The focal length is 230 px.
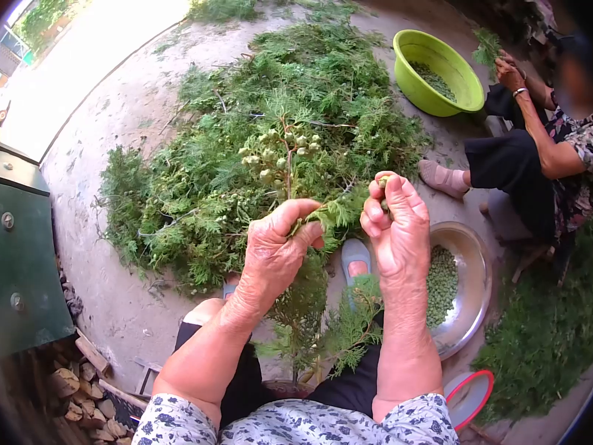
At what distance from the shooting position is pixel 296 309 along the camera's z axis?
1.391 feet

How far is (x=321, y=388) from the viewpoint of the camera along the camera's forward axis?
0.398 metres

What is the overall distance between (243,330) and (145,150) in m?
0.874

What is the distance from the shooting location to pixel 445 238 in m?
0.696

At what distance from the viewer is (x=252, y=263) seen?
0.719ft

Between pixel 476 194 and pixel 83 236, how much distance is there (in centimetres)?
181.3

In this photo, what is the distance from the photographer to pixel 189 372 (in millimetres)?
204

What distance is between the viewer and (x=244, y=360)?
377 mm

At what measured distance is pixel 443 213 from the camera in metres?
0.747

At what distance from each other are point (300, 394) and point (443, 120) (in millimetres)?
1128

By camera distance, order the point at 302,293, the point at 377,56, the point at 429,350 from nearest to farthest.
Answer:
the point at 429,350
the point at 302,293
the point at 377,56

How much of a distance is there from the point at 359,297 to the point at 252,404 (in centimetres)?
33.1

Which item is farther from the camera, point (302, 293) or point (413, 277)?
point (302, 293)

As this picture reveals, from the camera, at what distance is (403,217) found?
0.216 m

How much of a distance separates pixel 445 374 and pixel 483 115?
120.5 centimetres

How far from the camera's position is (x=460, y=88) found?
0.738 m

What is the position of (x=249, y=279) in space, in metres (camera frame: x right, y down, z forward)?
(-0.047, 0.057, 0.220)

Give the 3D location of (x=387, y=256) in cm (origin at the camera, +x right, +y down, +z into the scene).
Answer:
(9.9, 3.6, 23.2)

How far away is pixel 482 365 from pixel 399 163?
1077mm

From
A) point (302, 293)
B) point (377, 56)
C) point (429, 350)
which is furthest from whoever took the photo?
point (377, 56)

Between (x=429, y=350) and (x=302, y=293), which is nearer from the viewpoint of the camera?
(x=429, y=350)

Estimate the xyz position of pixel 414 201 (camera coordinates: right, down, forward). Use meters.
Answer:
(0.134, -0.024, 0.233)

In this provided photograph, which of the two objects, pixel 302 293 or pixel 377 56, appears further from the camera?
pixel 377 56
